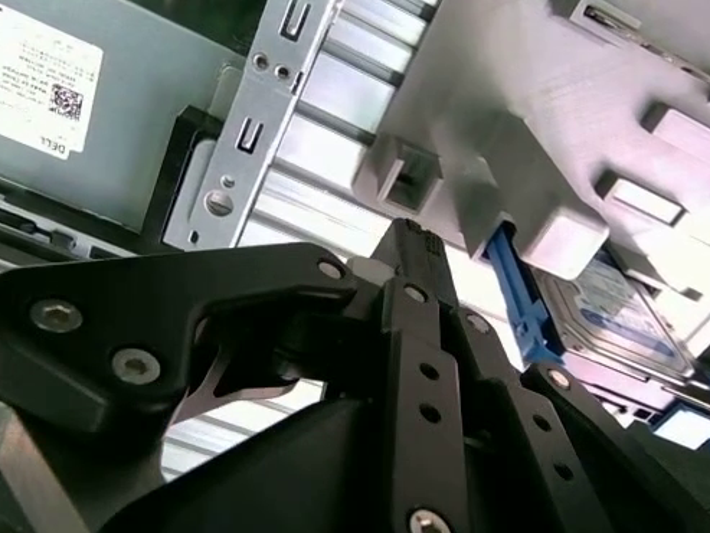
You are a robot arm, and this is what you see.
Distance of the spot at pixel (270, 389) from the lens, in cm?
About 11.0 cm
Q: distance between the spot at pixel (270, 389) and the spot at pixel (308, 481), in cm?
About 3.9 cm
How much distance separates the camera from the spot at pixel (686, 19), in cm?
About 31.2 cm
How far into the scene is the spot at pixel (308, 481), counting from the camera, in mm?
About 72 mm
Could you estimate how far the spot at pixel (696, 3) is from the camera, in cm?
About 30.8 cm
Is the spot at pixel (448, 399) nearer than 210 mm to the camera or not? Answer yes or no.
Yes
